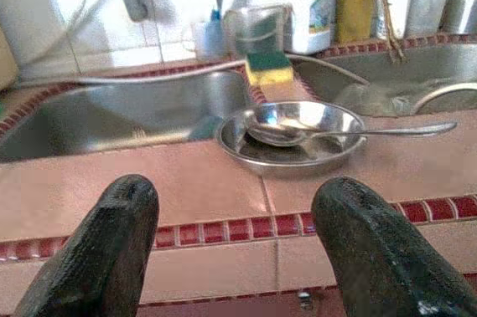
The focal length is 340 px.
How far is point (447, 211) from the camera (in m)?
0.252
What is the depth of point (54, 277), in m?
0.062
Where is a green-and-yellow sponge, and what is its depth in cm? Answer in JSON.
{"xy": [267, 69], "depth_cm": 53.1}
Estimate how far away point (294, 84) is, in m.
0.513
